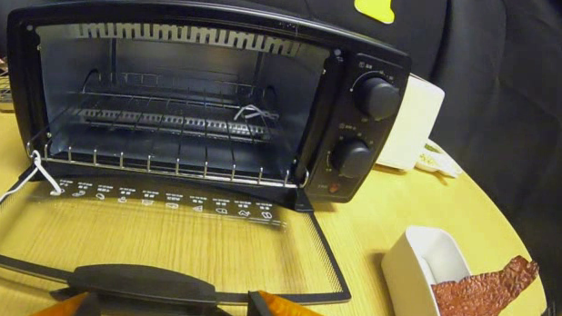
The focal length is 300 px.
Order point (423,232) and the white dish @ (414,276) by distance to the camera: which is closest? white dish @ (414,276)
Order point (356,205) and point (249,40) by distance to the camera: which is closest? point (249,40)
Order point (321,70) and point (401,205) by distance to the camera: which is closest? point (321,70)
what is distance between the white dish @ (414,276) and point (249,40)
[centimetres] 23.1
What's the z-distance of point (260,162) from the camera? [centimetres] 29.6
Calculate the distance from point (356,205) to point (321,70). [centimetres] 18.3
